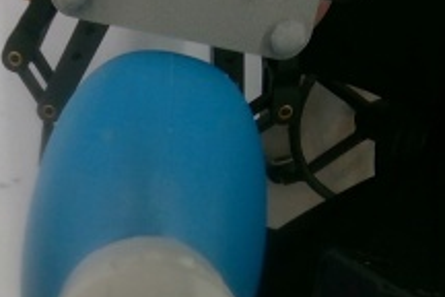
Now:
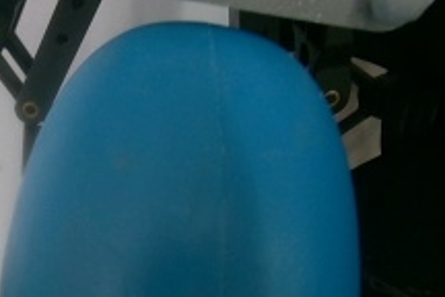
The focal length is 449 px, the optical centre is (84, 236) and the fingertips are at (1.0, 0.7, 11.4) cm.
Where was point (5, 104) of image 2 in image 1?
[25, 119]
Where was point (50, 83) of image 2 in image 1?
[65, 90]
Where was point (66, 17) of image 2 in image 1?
[80, 41]
